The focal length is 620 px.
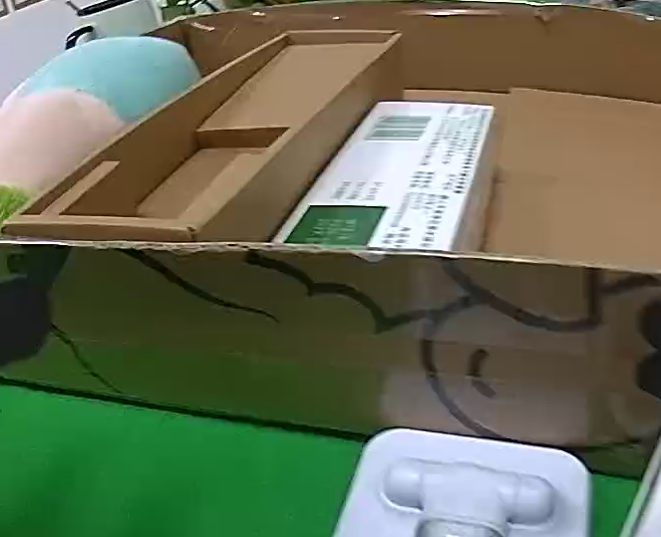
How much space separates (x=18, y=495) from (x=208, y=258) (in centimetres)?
11.0

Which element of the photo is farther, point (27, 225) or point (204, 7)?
point (204, 7)

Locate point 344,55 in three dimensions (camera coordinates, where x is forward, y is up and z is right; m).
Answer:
(0.355, 0.130, 0.009)

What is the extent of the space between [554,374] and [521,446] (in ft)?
0.086

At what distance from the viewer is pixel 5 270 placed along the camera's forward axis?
183mm

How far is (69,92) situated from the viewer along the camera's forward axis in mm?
252

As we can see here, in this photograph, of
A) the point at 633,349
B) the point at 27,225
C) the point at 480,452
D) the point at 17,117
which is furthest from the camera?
the point at 17,117

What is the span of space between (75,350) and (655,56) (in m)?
0.415

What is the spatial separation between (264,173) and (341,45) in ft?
0.676

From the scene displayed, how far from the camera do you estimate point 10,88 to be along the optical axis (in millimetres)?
1555

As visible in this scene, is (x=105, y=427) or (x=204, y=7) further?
(x=204, y=7)

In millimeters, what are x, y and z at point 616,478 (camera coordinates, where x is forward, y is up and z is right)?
(159, -58, 85)

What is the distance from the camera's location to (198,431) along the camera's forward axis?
0.195 metres

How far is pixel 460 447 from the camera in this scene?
0.159 metres

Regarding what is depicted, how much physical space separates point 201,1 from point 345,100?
0.813 meters

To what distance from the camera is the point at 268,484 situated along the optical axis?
173mm

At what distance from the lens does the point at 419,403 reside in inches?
6.49

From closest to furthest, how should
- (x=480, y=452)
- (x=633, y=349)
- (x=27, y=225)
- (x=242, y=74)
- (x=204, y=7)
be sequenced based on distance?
(x=633, y=349), (x=480, y=452), (x=27, y=225), (x=242, y=74), (x=204, y=7)

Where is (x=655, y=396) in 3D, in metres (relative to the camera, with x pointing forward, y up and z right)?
(0.138, -0.028, 0.083)

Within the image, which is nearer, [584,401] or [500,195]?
[584,401]

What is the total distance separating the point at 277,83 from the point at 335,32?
2.93 inches

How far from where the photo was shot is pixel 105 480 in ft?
0.594

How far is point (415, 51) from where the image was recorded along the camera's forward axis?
44.5 centimetres
